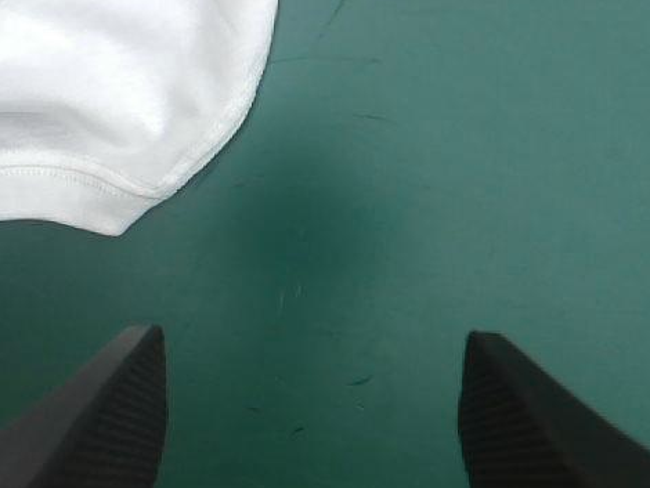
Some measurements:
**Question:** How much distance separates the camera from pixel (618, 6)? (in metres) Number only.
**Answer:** 0.261

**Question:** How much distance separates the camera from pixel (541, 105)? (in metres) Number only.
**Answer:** 0.265

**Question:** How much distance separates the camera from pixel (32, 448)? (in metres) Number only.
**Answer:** 0.081

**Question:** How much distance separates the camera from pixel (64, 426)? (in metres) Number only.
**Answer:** 0.086

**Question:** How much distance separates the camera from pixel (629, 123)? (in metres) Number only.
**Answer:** 0.268

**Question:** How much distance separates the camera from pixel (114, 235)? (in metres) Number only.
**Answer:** 0.259

